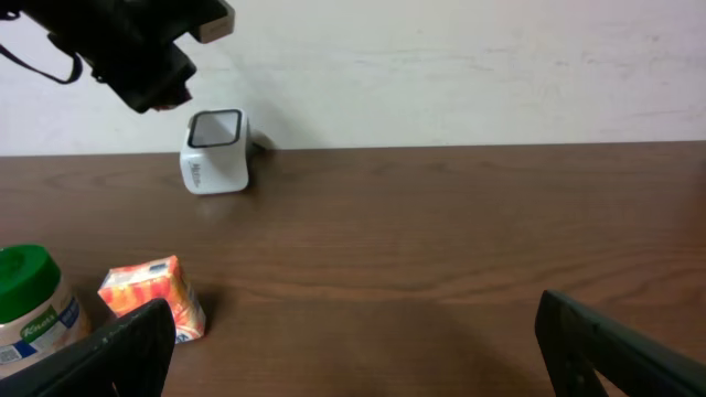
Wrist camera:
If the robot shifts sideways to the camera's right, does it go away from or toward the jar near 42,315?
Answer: away from
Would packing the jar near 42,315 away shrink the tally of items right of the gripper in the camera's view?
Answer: no
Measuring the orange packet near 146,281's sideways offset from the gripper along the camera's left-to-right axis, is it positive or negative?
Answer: negative
